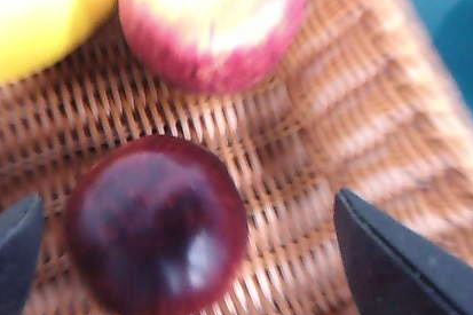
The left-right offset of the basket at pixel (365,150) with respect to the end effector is 0.065 metres to the right.
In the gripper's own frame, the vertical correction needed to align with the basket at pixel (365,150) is 0.023 metres down.
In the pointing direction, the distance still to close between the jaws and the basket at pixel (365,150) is 0.071 metres.
